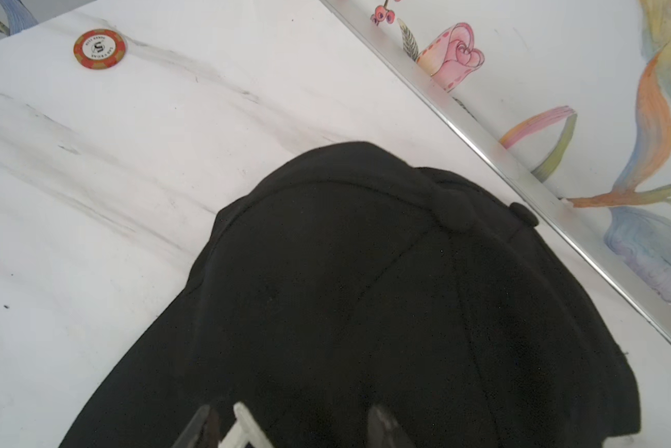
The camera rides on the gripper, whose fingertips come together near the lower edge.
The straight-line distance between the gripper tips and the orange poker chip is 317 mm.
